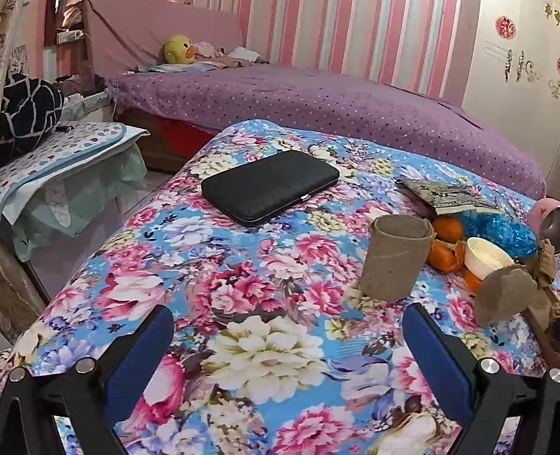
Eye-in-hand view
Query: Estimate the depth separation of the purple bed at <332, 99> relative to the black wallet at <271, 188>. [inches] Roughly is fine. Return JSON.
Result: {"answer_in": 27}
Query: Estimate the depth separation of the point at <458, 121> relative to the point at <485, 162>. [inches] Roughly is fine. Return JSON.
Result: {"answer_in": 12}
Query: Estimate the depth separation of the point at <439, 251> relative to the upright tube at <396, 258>. [inches] Roughly is fine. Return JSON.
Result: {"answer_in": 2}
Query: Estimate the depth separation of the point at <330, 299> relative to the point at <126, 332>. [inches] Roughly is fine. Return JSON.
Result: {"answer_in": 2}
Query: I need to know if the point at <163, 299> is closer than 10 inches to the camera. Return JSON.
Result: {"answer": true}
